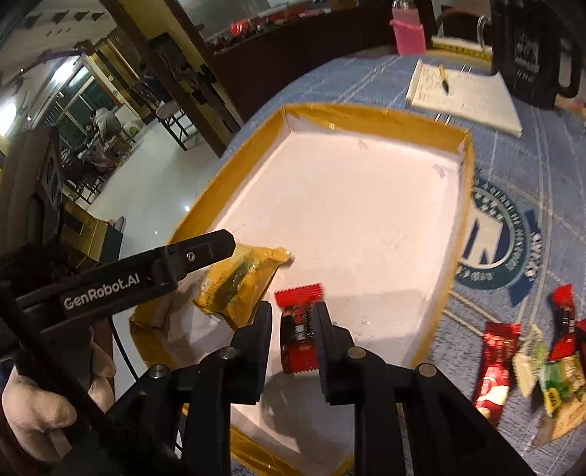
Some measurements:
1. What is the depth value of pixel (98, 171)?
305 cm
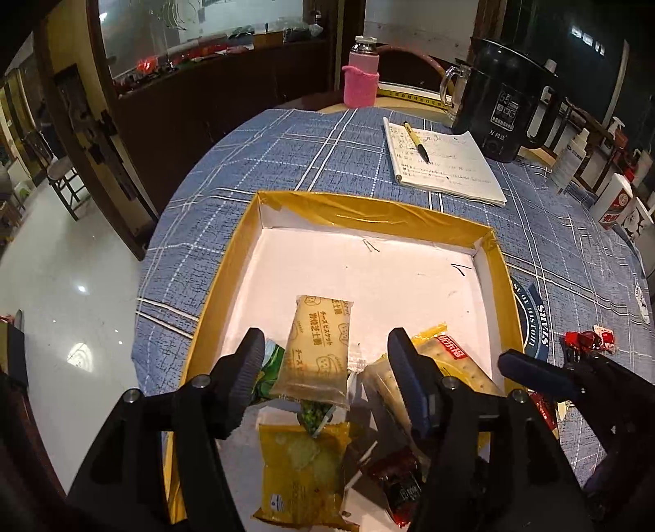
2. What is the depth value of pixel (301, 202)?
22 cm
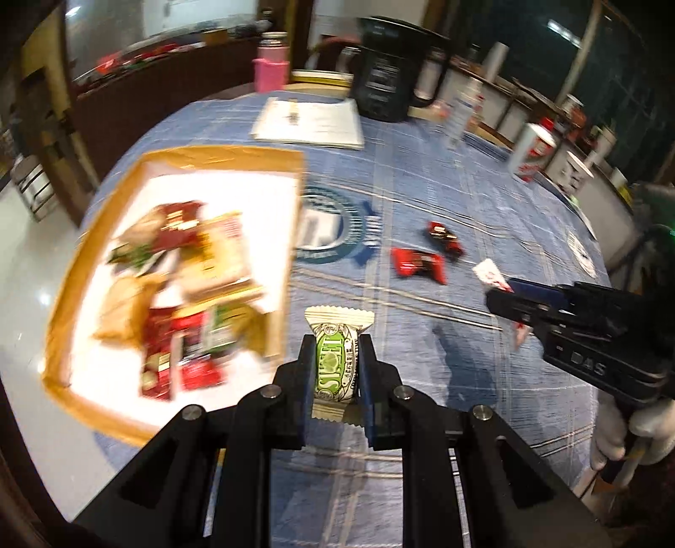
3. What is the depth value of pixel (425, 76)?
42 cm
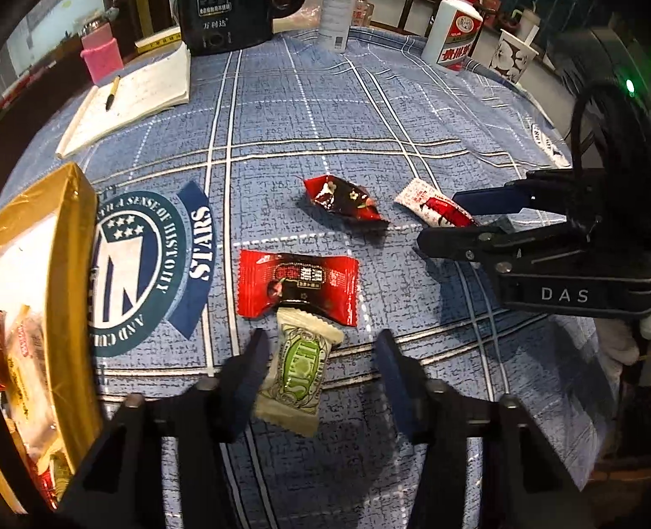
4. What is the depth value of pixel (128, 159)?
16 cm
